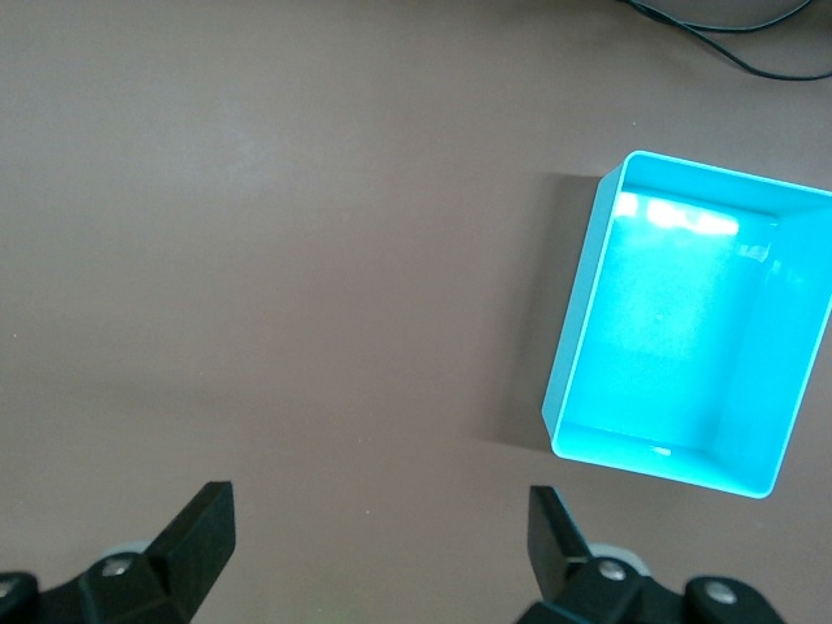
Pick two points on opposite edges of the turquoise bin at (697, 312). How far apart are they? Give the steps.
Actual size ~ 31.8 cm
Opposite edges: (656, 476), (732, 172)
Size in pixels = sqrt((732 - 656)**2 + (476 - 172)**2) = 313 px
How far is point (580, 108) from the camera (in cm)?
58.3
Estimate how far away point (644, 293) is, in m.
0.603
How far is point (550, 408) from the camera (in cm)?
57.2
